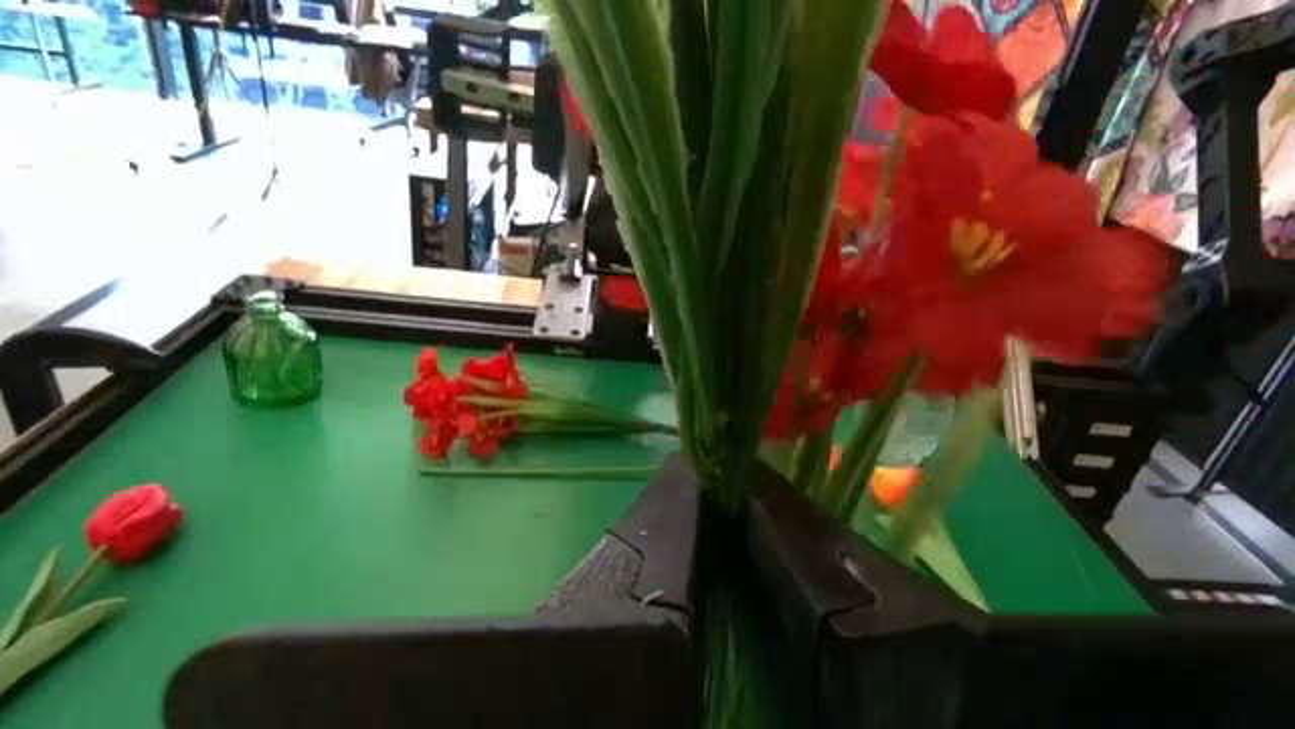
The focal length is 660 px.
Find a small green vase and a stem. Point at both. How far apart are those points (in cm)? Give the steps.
Small green vase: at (272, 341), depth: about 49.0 cm
Stem: at (92, 563), depth: about 34.6 cm
Offset across the image: about 12.6 cm
Depth offset = 49.0 - 34.6 = 14.4 cm
Distance = sqrt(offset across the image^2 + depth offset^2) = sqrt(12.6^2 + 14.4^2) = 19.1 cm
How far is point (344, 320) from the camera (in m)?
0.61
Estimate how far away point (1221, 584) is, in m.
1.74
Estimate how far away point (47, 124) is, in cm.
384.9
